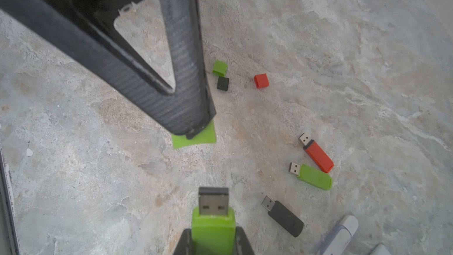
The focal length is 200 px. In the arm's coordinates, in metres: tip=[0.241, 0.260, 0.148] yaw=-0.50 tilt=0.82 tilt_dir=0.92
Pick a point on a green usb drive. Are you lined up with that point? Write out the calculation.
Green usb drive: pixel (212, 242)
Where the gripper would land if lowered vertically: (212, 236)
Offset right in the picture ≈ -0.002 m
Offset up in the picture ≈ 0.000 m
Picture right, in the arm's axes = (cos(yaw), sin(yaw)) = (cos(-0.50), sin(-0.50)) = (0.878, -0.479)
Picture up, in the arm's axes = (-sin(yaw), cos(yaw)) = (0.479, 0.878)
Move = offset right × picture right + offset up × picture up = -0.002 × (0.878, -0.479) + 0.000 × (0.479, 0.878) = (-0.002, 0.001) m
Goal = tip + move = (0.241, 0.260) + (-0.002, 0.001) = (0.239, 0.261) m
Distance to move = √((-0.002)² + 0.001²) = 0.002 m
Lined up (within 0.02 m)? 0.002 < 0.02, so yes
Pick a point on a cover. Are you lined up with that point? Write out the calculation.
Cover: pixel (196, 139)
Where the gripper would land if lowered vertically: (212, 236)
Offset right in the picture ≈ -0.012 m
Offset up in the picture ≈ 0.037 m
Picture right, in the arm's axes = (cos(yaw), sin(yaw)) = (cos(-0.50), sin(-0.50)) = (0.878, -0.479)
Picture up, in the arm's axes = (-sin(yaw), cos(yaw)) = (0.479, 0.878)
Move = offset right × picture right + offset up × picture up = -0.012 × (0.878, -0.479) + 0.037 × (0.479, 0.878) = (0.007, 0.038) m
Goal = tip + move = (0.241, 0.260) + (0.007, 0.038) = (0.248, 0.298) m
Distance to move = √(0.007² + 0.038²) = 0.039 m
Lined up (within 0.02 m)? 0.039 ≥ 0.02, so no
